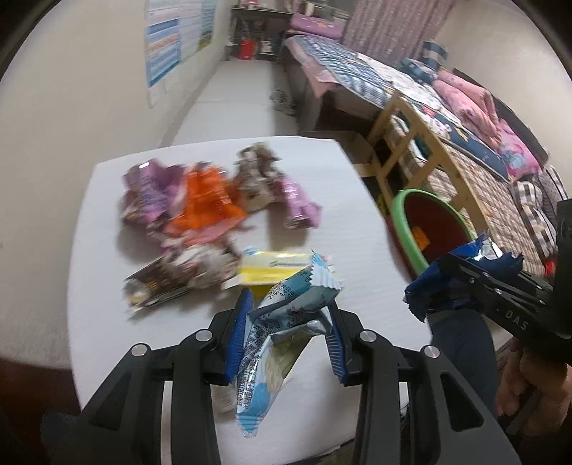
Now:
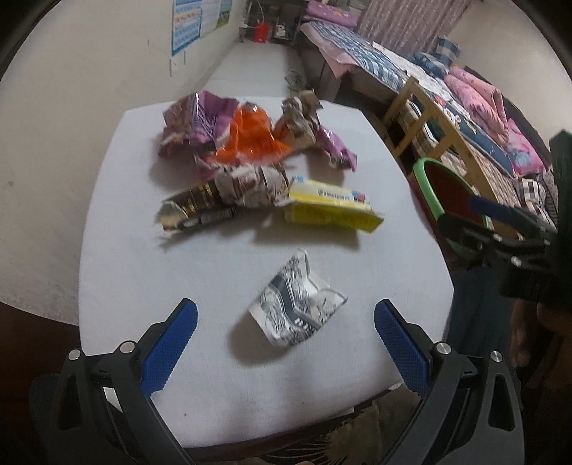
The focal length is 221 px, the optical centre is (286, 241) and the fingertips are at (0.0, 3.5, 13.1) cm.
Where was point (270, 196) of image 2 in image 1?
[217, 278]
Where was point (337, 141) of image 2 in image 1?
[299, 194]
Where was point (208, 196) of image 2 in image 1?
[165, 273]
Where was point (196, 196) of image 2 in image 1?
[153, 273]
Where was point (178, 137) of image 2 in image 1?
[132, 213]
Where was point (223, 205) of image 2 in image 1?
[178, 284]
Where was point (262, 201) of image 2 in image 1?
[211, 282]
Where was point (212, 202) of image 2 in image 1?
[168, 280]
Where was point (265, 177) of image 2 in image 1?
[207, 263]
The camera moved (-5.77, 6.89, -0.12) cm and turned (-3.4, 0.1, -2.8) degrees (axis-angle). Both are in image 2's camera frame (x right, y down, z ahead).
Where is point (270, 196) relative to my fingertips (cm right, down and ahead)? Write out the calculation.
Same point in image 1: (217, 278)
Lens distortion: small
Corrected for the turn = (217, 278) rotated by (3.4, -0.1, 2.8) degrees = (216, 261)
Parallax in y = 261 − 196 = 65 px
Pixels from centre = 261 − 241 = 20 px
Depth = (focal length × move down − pixels from centre × move ahead) ÷ parallax = (221 × 6.89 − 20 × (-0.12)) ÷ 65 = (1522.69 − (-2.4)) ÷ 65 = 1525.09 ÷ 65 = 23.5 cm
Right of the camera = (x − centre x) × depth ÷ focal length = (270 − 286) × 23.5 ÷ 221 = -1.7 cm
Down from the camera = (y − centre y) × depth ÷ focal length = (196 − 241) × 23.5 ÷ 221 = -4.8 cm
From the fingertips = (right, down, depth) − fingertips = (-1.7, -4.8, 23.5) − (0.0, 3.5, 13.1) = (-1.7, -8.3, 10.4) cm
Is that point where the fingertips would close? no
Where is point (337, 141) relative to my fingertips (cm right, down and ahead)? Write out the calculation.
Same point in image 1: (299, 194)
Lens distortion: too large to triangulate
Depth by eye ≈ 30.2 cm
Right of the camera ≈ 7.7 cm
Down from the camera ≈ -15.0 cm
From the fingertips = (right, down, depth) − fingertips = (7.7, -15.0, 30.2) − (0.0, 3.5, 13.1) = (7.7, -18.5, 17.1) cm
Is that point where the fingertips would close? no
